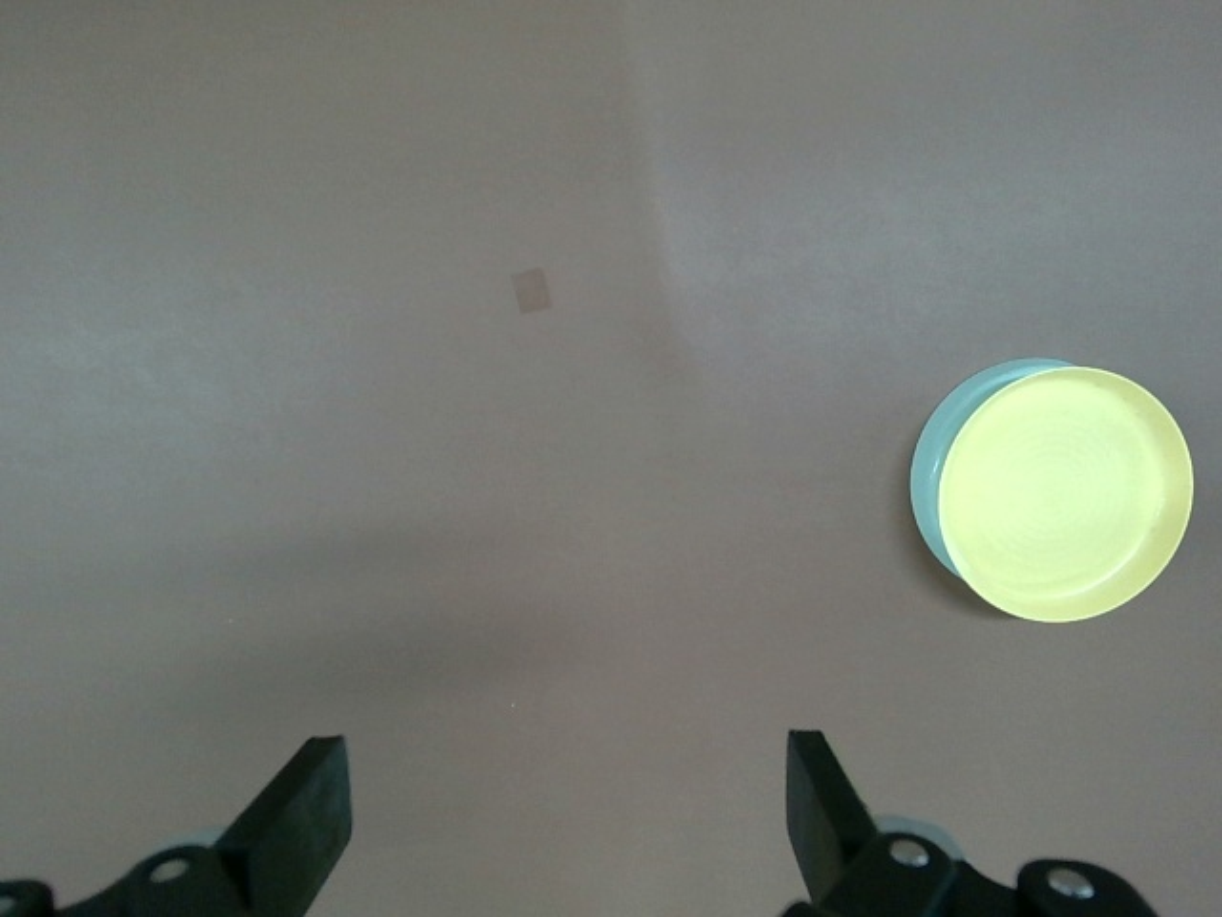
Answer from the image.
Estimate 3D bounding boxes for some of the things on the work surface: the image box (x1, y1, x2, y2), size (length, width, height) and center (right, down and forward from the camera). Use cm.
blue bowl: [911, 357, 1071, 575]; [17.2, 6.9, 2.3]; [26.4, -1.0, 54.7] cm

